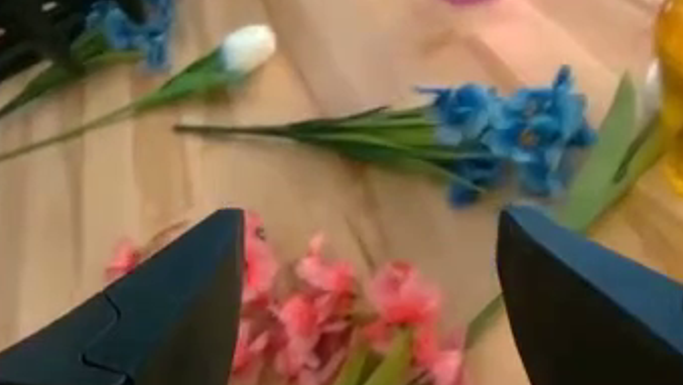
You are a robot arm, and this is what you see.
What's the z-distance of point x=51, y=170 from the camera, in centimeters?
About 52.4 centimeters.
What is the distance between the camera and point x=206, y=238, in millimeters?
About 93 millimeters.
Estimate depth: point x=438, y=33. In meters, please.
About 0.460 meters.
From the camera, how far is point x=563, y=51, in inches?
About 15.9 inches.
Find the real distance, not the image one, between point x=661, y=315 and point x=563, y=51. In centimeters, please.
About 36.2 centimeters.
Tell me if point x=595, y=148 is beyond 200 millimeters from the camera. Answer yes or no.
Yes.
